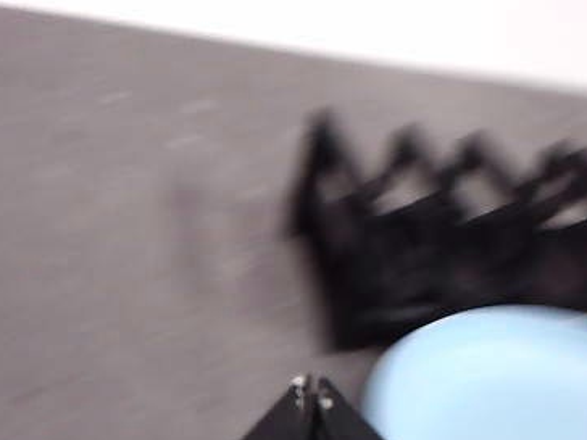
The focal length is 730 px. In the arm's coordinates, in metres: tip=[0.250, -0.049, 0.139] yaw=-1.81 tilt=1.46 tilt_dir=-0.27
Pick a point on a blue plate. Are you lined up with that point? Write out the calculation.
Blue plate: at (558, 426)
Spot straight below the gripper: below the picture
Offset right in the picture ~ 0.142 m
Offset up in the picture ~ 0.159 m
Picture right, in the arm's axes = (cos(yaw), sin(yaw)) = (cos(-1.81), sin(-1.81)) = (-0.237, -0.972)
Picture up, in the arm's axes = (-sin(yaw), cos(yaw)) = (0.972, -0.237)
Move = offset right * picture right + offset up * picture up = 0.142 * (-0.237, -0.972) + 0.159 * (0.972, -0.237) = (0.121, -0.176) m
Goal = tip + move = (0.250, -0.049) + (0.121, -0.176) = (0.371, -0.225) m
Distance to move = sqrt(0.121**2 + (-0.176)**2) = 0.214 m
Lined up (within 0.02 m)? 0.214 >= 0.02, so no
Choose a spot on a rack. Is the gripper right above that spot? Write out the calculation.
Rack: at (541, 245)
Spot straight below the gripper: below the picture
Offset right in the picture ~ 0.157 m
Offset up in the picture ~ 0.283 m
Picture right, in the arm's axes = (cos(yaw), sin(yaw)) = (cos(-1.81), sin(-1.81)) = (-0.237, -0.972)
Picture up, in the arm's axes = (-sin(yaw), cos(yaw)) = (0.972, -0.237)
Move = offset right * picture right + offset up * picture up = 0.157 * (-0.237, -0.972) + 0.283 * (0.972, -0.237) = (0.238, -0.220) m
Goal = tip + move = (0.250, -0.049) + (0.238, -0.220) = (0.488, -0.269) m
Distance to move = sqrt(0.238**2 + (-0.220)**2) = 0.324 m
Lined up (within 0.02 m)? 0.324 >= 0.02, so no
